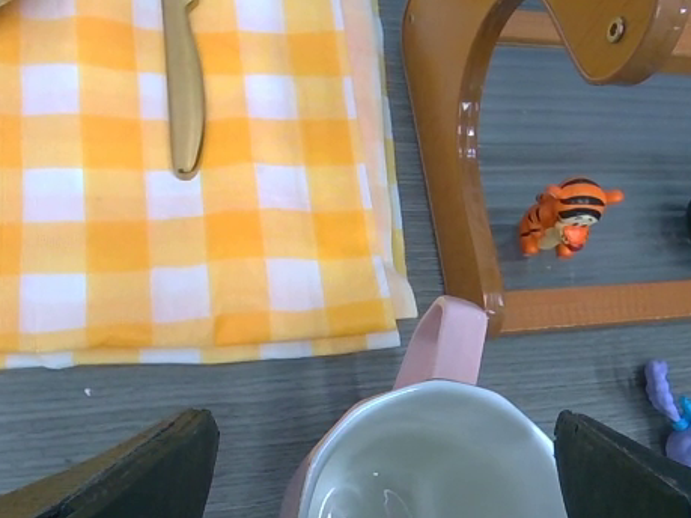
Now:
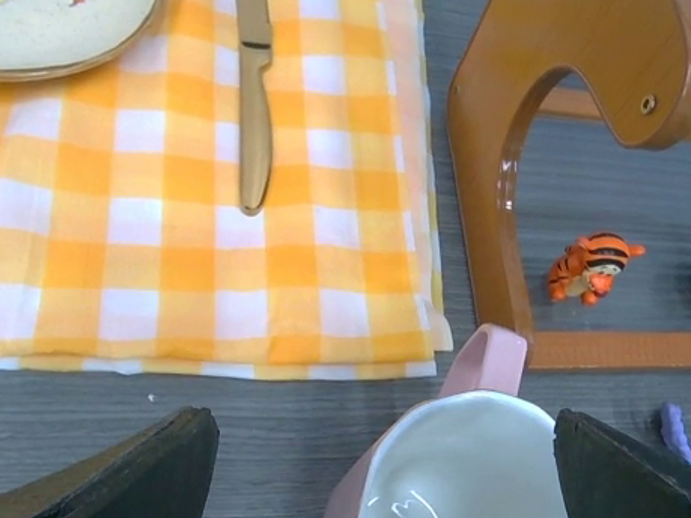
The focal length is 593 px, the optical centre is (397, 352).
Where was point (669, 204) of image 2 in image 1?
[652, 137]
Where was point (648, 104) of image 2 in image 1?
[615, 30]
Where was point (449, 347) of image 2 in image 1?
[412, 313]
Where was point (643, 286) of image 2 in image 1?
[624, 232]
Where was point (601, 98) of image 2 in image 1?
[563, 24]
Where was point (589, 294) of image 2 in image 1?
[563, 247]
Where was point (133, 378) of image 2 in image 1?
[65, 372]
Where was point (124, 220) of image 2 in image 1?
[40, 195]
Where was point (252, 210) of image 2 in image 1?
[186, 173]
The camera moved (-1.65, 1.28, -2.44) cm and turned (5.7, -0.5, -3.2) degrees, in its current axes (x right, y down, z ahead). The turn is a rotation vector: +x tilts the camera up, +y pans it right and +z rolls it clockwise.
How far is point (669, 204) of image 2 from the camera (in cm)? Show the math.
Same point in image 1: (652, 137)
Lens distortion: small
Corrected for the turn = (652, 137) rotated by (-5.7, 0.5, 3.2) degrees = (660, 215)
Disparity in y = 215 - 204 = 11 px
Pixels from centre = 215 - 352 = -137 px
Depth = (focal length × move down - pixels from centre × move ahead) / disparity = (593 × 1.28 - (-137) × (-2.44)) / 11 = (759.04 - 334.28) / 11 = 424.76 / 11 = 38.6 cm
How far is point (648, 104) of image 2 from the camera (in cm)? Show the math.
Same point in image 1: (615, 30)
Lens distortion: small
Corrected for the turn = (615, 30) rotated by (-5.7, 0.5, 3.2) degrees = (626, 114)
Disparity in x = 626 - 648 = -22 px
Pixels from centre = 626 - 397 = 229 px
Depth = (focal length × move right - pixels from centre × move ahead) / disparity = (593 × (-1.65) - 229 × (-2.44)) / (-22) = (-978.45 - (-558.76)) / (-22) = -419.69 / (-22) = 19.1 cm
